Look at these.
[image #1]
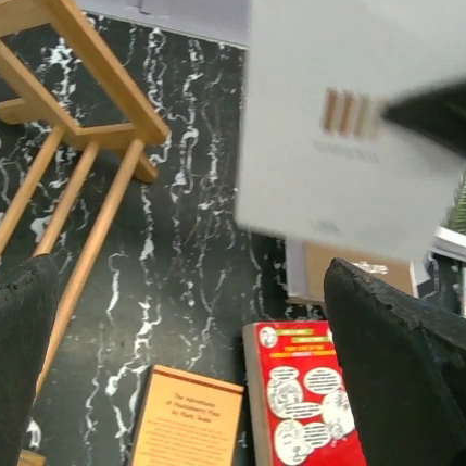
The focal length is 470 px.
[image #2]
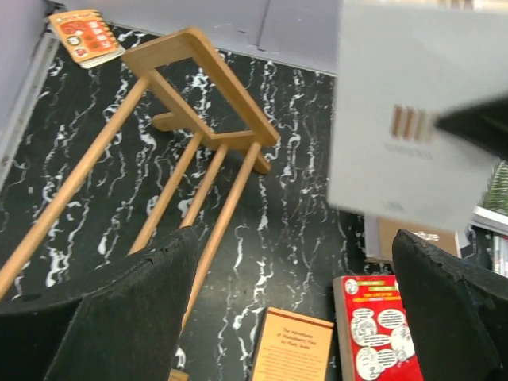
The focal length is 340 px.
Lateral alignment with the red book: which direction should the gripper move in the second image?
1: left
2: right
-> 2
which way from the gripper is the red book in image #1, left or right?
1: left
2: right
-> 2
